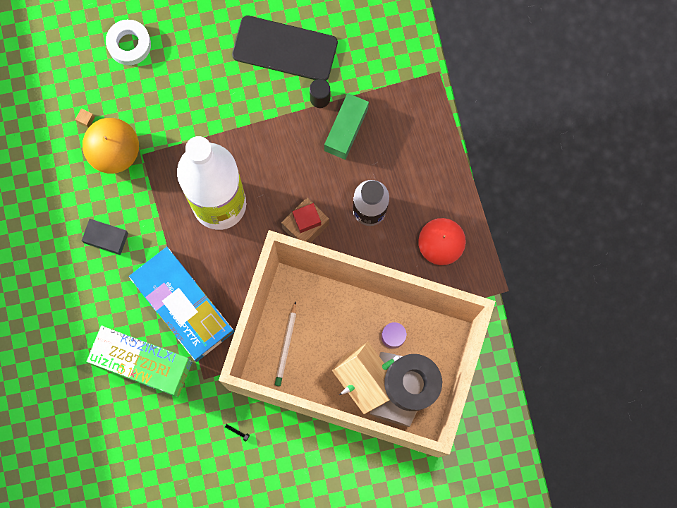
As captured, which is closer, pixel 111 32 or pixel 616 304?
pixel 111 32

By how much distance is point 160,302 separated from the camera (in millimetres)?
1781

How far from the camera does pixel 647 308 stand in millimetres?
2690

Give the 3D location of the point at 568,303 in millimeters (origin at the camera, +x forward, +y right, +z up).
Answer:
(2691, 474, -103)

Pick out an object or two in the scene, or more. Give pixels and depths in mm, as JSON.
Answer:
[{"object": "cylinder", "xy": [393, 335], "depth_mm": 1770}]

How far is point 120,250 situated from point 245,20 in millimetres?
376

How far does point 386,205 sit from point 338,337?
0.644ft

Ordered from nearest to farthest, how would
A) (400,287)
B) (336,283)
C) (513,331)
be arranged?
(400,287) → (336,283) → (513,331)

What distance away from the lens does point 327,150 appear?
6.029 feet

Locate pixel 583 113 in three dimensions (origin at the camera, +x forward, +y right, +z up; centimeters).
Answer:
(276.2, 51.9, 29.6)

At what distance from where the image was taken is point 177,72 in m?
1.868

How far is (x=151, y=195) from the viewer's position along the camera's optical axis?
6.023 ft

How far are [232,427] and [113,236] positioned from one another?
311 millimetres

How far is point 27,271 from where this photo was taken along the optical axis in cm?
181.5

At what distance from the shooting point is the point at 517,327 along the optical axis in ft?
8.796

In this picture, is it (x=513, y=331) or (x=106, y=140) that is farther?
(x=513, y=331)

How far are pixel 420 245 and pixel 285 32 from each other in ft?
1.211

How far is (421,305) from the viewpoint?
1.793m
